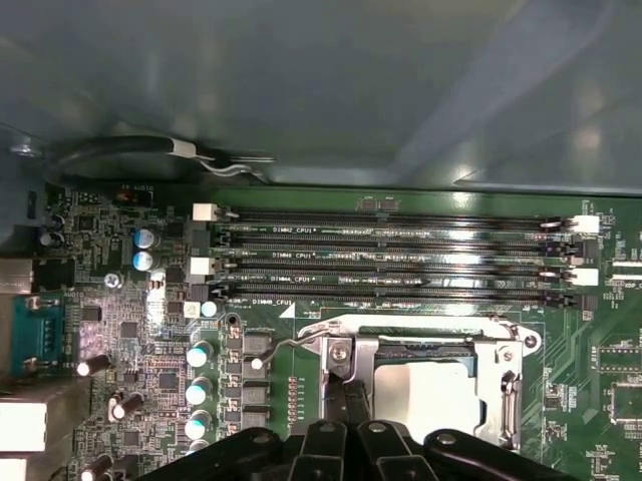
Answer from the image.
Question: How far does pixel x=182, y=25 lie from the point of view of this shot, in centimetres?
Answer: Around 6.0 cm

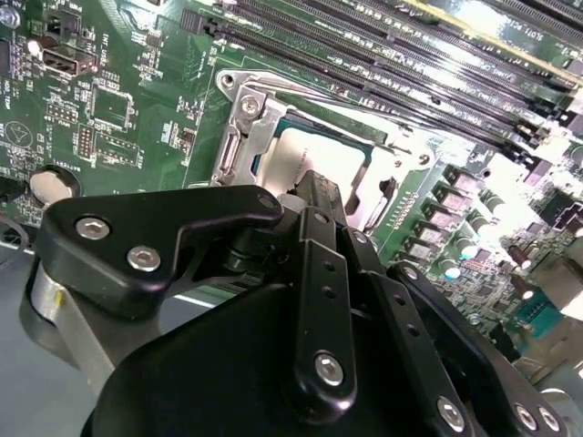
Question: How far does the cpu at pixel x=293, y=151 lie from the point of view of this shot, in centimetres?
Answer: Around 15.8 cm

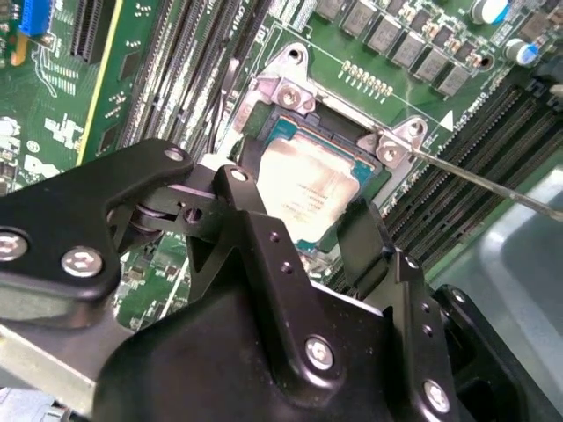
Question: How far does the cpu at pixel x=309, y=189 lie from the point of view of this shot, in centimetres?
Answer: Around 14.8 cm

